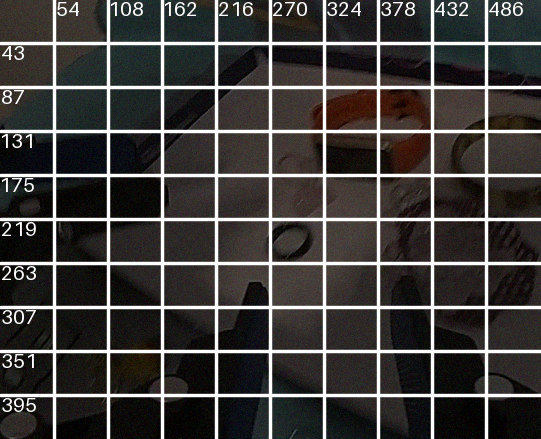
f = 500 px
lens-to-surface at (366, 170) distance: 24.8 cm
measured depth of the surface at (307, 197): 25.8 cm
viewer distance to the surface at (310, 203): 25.5 cm
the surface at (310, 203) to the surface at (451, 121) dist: 9.1 cm
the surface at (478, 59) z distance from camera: 30.7 cm
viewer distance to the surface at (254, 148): 30.4 cm
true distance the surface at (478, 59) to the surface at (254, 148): 16.4 cm
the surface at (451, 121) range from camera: 25.8 cm
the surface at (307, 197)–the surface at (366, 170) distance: 3.3 cm
